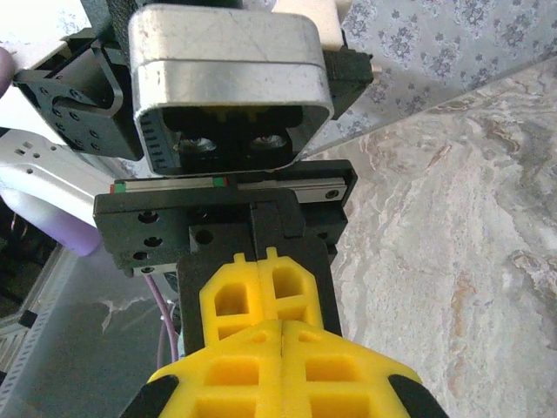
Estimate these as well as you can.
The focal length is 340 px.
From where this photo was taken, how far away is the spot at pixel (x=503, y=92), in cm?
51.1 cm.
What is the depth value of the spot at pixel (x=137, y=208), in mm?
It's roughly 114 mm from the lens.
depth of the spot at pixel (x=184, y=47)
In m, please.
0.066 m or so.
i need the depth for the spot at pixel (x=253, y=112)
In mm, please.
74 mm from the camera.
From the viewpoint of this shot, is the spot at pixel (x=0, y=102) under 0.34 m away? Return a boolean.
True
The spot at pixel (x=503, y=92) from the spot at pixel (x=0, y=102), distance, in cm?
roughly 61.0 cm
